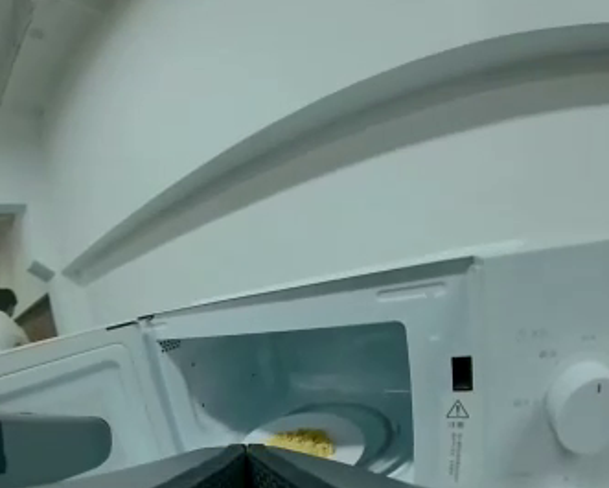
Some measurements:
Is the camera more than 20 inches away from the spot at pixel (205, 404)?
no

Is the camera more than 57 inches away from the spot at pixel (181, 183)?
no

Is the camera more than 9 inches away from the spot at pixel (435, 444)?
no

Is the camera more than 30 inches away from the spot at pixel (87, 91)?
yes

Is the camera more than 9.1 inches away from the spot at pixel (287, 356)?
yes

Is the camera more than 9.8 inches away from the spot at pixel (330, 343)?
yes

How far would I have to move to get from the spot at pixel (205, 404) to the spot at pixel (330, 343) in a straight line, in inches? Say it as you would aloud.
nine inches

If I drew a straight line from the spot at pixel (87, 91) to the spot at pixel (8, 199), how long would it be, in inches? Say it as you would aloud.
forty-four inches

